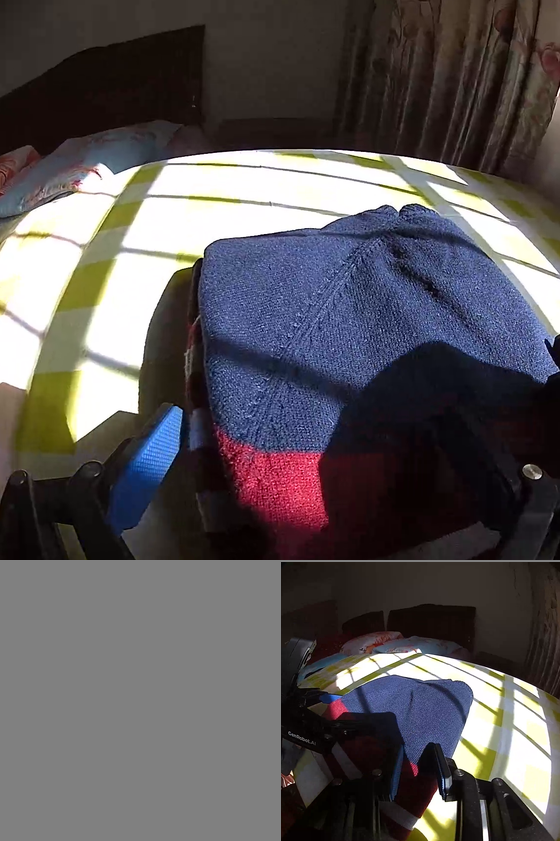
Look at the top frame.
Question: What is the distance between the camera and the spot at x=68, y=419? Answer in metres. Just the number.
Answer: 0.128

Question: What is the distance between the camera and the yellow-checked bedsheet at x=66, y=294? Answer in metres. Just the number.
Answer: 0.202

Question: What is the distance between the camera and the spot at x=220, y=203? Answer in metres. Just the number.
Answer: 0.303

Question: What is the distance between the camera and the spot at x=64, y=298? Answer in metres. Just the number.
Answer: 0.197

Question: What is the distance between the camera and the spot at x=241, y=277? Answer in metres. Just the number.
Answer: 0.165

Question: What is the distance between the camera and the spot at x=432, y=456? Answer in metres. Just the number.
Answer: 0.085

